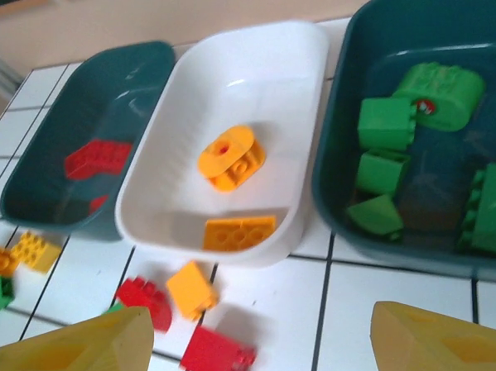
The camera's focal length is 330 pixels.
Query: If you're looking at the yellow lego at <230, 160> in the image and want to look at the green brick at <382, 168> next, which way do you shift your gaze, right or left?
Result: right
Query: If you index the photo as a matrix with rows counted from the top, does the red lego at <214, 355> sit in a later row than the green brick at <382, 168>?
Result: yes
Query: If the robot turned its wrist camera as little as possible so that the green brick at <382, 168> just slipped out of view, would it turn left or right?
Result: left
